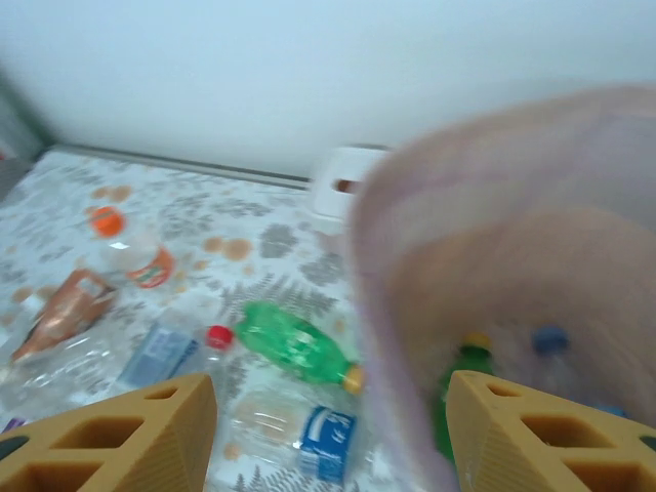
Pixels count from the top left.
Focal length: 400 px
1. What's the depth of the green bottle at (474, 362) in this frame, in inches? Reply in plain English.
The z-distance from the camera to the green bottle at (474, 362) is 15.8 inches.
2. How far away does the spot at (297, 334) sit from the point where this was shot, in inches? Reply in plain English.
In this image, the depth of the spot at (297, 334) is roughly 17.1 inches.
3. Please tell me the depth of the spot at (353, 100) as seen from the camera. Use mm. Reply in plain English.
In camera coordinates, the spot at (353, 100) has a depth of 523 millimetres.
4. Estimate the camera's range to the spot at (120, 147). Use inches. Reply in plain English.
In camera coordinates, the spot at (120, 147) has a depth of 31.5 inches.
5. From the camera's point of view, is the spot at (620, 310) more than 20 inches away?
no
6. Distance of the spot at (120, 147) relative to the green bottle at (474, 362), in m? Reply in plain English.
The segment joining the green bottle at (474, 362) and the spot at (120, 147) has a length of 0.755 metres.
